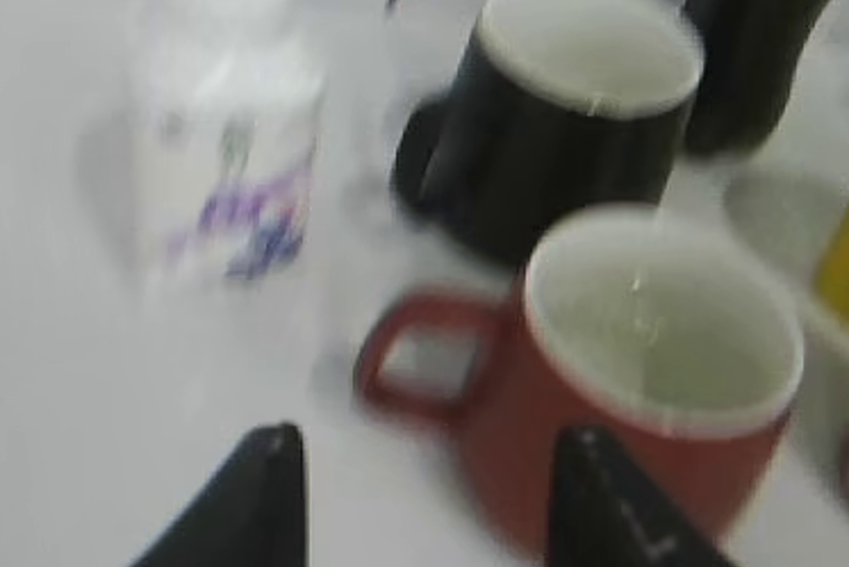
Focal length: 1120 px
Judged from the camera's view, is the sentence 'the red cup is not on the gripper's left' true or false?
Answer: true
Pulling the red cup to centre it in the picture: is the trailing edge its left or right side?
Answer: right
